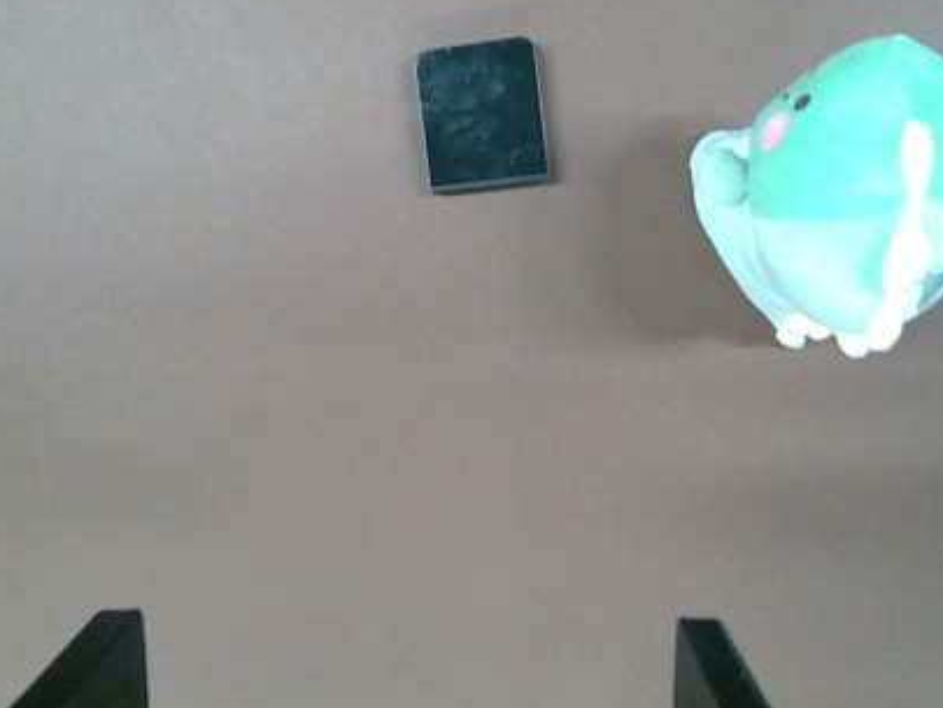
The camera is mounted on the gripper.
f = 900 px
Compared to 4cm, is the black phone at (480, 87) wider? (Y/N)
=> Y
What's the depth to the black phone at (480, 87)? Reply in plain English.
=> The black phone at (480, 87) is at a depth of 21.2in.
